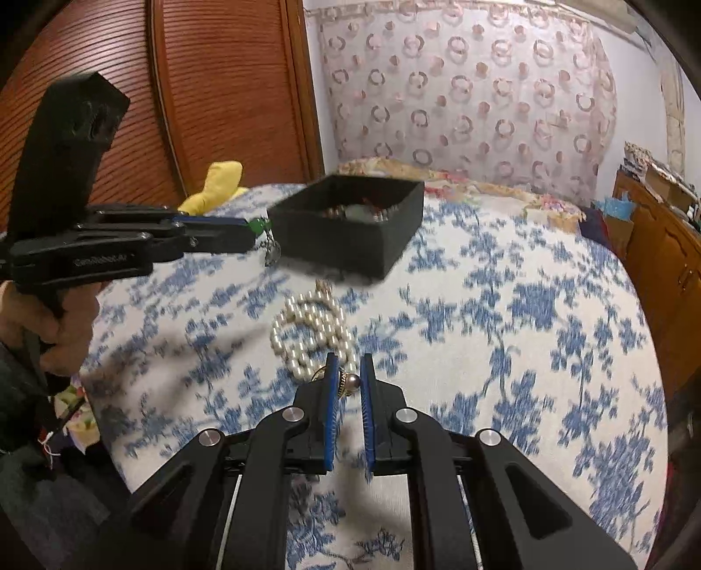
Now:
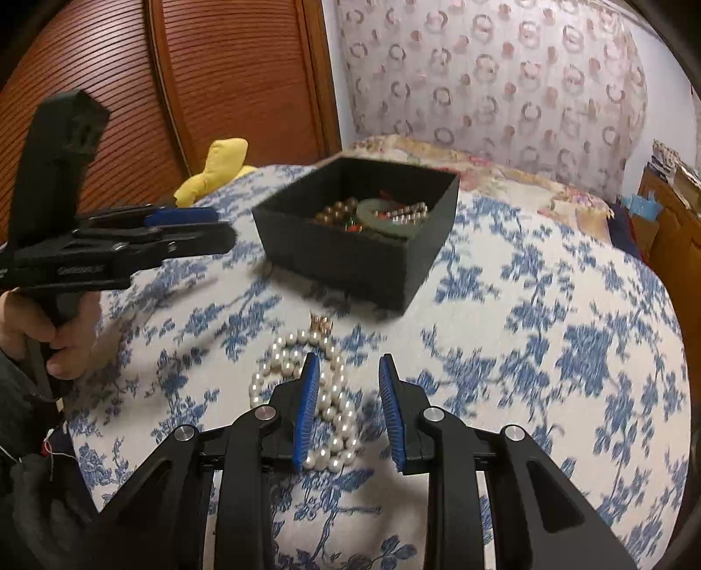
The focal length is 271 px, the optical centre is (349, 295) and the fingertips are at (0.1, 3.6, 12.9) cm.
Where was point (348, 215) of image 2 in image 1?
[340, 217]
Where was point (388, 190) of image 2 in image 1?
[369, 197]
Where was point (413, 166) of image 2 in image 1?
[388, 177]
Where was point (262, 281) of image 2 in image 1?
[273, 266]
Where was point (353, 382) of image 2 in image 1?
[350, 322]
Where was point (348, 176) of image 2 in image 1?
[336, 187]
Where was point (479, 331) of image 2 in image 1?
[443, 287]
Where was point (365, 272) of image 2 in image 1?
[355, 249]
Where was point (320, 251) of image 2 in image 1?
[321, 237]
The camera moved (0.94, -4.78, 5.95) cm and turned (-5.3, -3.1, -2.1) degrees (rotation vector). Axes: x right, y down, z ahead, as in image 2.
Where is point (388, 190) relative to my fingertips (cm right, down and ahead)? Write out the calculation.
Match in image 1: (369, 197)
Lens distortion: small
With the camera's turn undone = (369, 197) rotated by (5.3, 3.1, 2.1) degrees = (389, 168)
Disparity in y = 168 − 190 = -22 px
Pixels from centre = 168 − 295 = -127 px
Depth = (focal length × move down − pixels from centre × move ahead) / disparity = (271 × (-4.78) − (-127) × 5.95) / (-22) = (-1295.38 − (-755.65)) / (-22) = -539.73 / (-22) = 24.5 cm
Right of the camera ≈ 3.8 cm
Down from the camera ≈ -10.1 cm
From the fingertips = (right, down, depth) − fingertips = (3.8, -10.1, 24.5) − (0.1, 3.6, 12.9) = (3.7, -13.7, 11.6) cm
Between the fingers? no
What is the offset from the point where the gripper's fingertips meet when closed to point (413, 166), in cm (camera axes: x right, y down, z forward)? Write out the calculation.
Match in image 1: (388, 177)
Lens distortion: too large to triangulate
Depth by eye ≈ 22.6 cm
Right of the camera ≈ 5.9 cm
Down from the camera ≈ -12.0 cm
From the fingertips = (right, down, depth) − fingertips = (5.9, -12.0, 22.6) − (0.1, 3.6, 12.9) = (5.8, -15.6, 9.7) cm
Between the fingers? no
